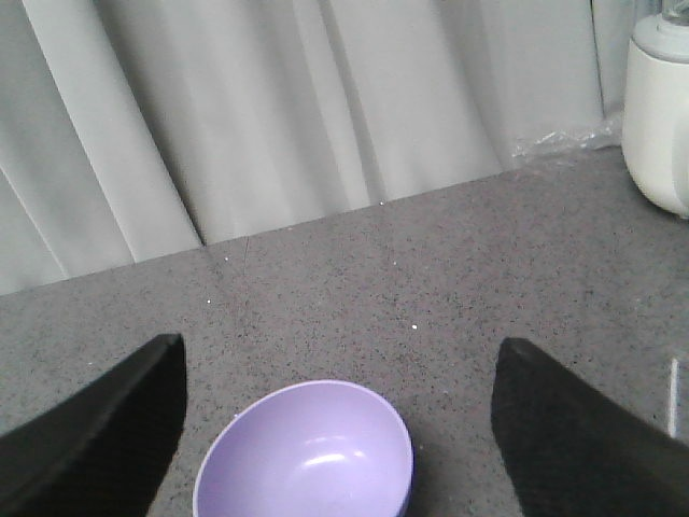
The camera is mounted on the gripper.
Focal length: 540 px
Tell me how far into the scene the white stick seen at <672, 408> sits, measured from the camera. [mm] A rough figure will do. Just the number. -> 366
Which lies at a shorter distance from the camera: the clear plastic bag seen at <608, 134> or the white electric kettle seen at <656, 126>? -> white electric kettle
